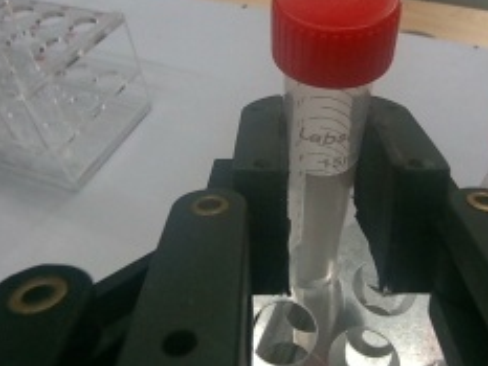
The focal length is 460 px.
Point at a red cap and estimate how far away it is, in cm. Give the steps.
Location: (336, 3)
Opposite edges: (273, 28), (396, 28)
Span in the image = 396 − 273 = 123 px
Real span ≈ 1.9 cm
Depth = focal length × real span / span in the image = 460 × 1.9 / 123 = 7.1 cm
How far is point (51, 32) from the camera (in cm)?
25.2
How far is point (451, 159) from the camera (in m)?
0.273
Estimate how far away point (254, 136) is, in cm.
8.6
